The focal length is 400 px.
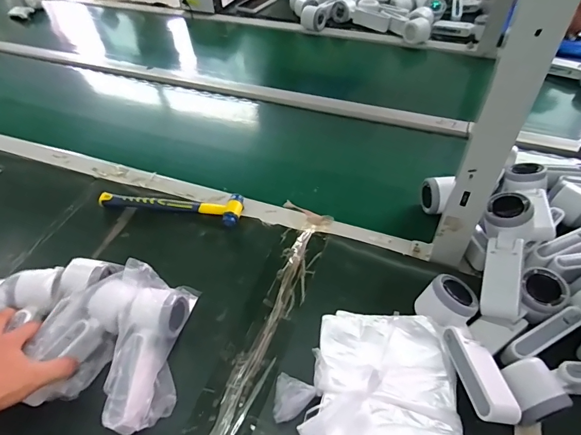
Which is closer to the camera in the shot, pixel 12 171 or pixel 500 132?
pixel 500 132

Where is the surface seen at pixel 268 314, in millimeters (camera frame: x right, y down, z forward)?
(-29, 130, 531)

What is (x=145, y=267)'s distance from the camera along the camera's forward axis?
1.667 feet

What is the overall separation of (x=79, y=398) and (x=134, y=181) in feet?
1.248

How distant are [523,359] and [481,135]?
247 millimetres

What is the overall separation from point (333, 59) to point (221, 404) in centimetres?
105.2

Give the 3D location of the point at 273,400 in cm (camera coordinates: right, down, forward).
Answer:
(-1.9, 21.1, 45.6)

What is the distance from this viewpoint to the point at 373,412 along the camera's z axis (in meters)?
0.407

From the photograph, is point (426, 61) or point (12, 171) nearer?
point (12, 171)

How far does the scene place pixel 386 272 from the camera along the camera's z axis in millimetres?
548

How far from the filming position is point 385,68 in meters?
1.135

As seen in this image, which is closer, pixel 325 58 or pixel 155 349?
pixel 155 349

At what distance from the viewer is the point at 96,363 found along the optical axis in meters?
0.499

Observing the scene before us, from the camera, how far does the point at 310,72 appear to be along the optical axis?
127.4 cm

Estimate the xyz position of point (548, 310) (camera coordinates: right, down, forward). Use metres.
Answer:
(0.304, 0.109, 0.467)

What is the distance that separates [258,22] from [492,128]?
100.5 centimetres

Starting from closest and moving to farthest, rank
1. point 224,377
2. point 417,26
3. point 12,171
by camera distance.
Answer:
1. point 224,377
2. point 12,171
3. point 417,26

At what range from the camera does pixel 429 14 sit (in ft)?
3.438

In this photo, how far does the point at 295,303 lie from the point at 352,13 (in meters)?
0.896

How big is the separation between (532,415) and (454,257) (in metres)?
0.202

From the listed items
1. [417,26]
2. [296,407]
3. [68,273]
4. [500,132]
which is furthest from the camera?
[417,26]

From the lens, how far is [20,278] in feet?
1.707

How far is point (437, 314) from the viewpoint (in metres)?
0.472
